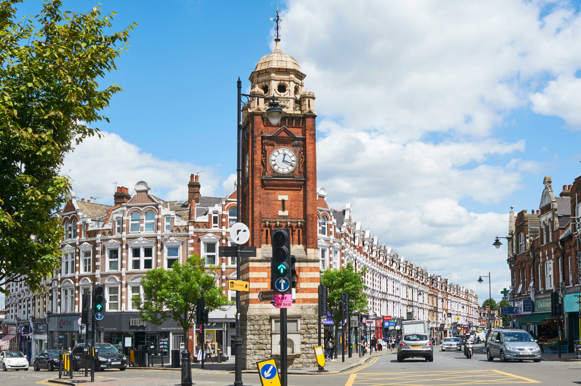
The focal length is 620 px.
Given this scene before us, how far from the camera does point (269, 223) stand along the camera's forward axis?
32.6 m

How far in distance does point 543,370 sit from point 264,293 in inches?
616

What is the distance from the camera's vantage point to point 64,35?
13117 millimetres

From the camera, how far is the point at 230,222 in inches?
2050

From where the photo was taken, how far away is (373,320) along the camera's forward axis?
7550cm

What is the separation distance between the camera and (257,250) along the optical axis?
3177 cm

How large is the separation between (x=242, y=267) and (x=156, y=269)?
36.4ft

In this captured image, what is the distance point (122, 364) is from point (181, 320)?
5.71 meters

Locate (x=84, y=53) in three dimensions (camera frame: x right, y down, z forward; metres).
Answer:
(-4.42, -2.99, 13.24)

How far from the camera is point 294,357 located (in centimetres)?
3122

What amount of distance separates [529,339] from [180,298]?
21.4 metres

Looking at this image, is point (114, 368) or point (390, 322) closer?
point (114, 368)

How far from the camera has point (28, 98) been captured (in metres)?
12.9

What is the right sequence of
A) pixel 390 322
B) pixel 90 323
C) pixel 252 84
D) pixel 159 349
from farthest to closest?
pixel 390 322
pixel 159 349
pixel 252 84
pixel 90 323

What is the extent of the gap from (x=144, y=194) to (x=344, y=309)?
23.7m

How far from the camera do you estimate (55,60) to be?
12.9 metres

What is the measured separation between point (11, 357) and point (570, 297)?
40481 mm

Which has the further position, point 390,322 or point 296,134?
point 390,322

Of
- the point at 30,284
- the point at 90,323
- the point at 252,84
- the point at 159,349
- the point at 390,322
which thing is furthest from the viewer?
the point at 390,322

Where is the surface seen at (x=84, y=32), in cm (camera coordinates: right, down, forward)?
(-448, -349, 1341)

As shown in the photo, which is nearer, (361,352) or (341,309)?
(341,309)

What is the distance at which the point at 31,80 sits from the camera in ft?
40.9

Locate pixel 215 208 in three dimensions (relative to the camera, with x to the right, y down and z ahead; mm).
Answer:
(-6383, 1334, 52125)
